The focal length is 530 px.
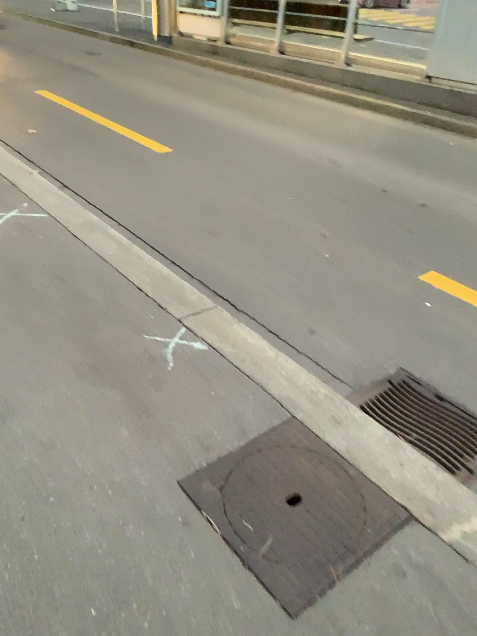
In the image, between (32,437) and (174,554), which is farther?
(32,437)

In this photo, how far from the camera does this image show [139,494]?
63.0 inches

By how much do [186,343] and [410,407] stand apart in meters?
0.99

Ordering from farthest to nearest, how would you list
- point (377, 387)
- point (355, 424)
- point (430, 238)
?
1. point (430, 238)
2. point (377, 387)
3. point (355, 424)

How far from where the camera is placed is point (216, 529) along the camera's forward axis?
5.03ft

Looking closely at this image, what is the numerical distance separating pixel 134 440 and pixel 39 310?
0.95 metres

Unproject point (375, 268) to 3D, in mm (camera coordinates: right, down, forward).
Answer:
(839, -261, 3209)

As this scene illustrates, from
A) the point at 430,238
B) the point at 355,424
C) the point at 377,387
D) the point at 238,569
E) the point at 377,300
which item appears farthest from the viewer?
the point at 430,238

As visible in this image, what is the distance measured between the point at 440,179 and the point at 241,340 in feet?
10.7

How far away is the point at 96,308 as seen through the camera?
2473mm

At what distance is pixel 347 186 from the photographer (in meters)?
4.47

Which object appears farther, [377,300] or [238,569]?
[377,300]

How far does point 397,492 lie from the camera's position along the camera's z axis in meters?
1.72

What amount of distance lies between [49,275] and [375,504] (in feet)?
6.30

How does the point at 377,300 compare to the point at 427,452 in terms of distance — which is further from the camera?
the point at 377,300

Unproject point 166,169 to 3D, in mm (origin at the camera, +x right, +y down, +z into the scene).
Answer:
(-622, -1244, 4605)

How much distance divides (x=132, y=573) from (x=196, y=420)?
0.61 m

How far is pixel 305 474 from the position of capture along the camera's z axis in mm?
1741

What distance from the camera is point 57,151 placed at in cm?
476

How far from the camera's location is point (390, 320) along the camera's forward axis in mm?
2736

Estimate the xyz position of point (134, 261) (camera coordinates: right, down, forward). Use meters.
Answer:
(-0.58, -0.28, 2.94)

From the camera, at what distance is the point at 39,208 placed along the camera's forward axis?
3502mm

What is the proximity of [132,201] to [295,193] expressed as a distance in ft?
4.29
